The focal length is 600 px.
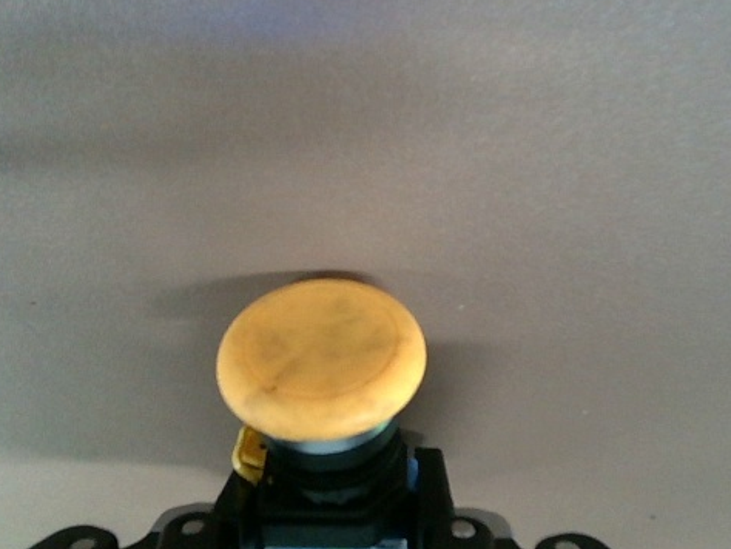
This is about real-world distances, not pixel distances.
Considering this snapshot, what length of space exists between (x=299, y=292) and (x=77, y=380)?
0.214 feet

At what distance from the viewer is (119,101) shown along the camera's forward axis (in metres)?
0.106

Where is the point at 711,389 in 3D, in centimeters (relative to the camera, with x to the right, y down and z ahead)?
(8.7, 2.9, 14.7)

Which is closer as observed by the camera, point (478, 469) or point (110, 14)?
point (110, 14)

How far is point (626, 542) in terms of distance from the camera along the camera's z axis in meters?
0.186

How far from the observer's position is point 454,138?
0.361 ft

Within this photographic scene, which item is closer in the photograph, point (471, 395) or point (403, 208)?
point (403, 208)

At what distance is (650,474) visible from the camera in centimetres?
16.7

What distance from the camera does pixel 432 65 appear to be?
4.04 inches

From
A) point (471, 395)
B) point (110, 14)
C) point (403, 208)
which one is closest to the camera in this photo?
point (110, 14)

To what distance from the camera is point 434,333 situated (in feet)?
0.449

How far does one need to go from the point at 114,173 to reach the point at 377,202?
0.165 feet

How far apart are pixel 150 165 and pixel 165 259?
0.069ft

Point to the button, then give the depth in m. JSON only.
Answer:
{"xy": [321, 360], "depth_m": 0.109}

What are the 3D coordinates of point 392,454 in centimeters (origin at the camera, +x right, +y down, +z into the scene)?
(0.6, 3.8, 12.7)

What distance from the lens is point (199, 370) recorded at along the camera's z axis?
0.143m

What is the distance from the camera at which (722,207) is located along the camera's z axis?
118 millimetres

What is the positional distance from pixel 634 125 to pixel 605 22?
2.0cm
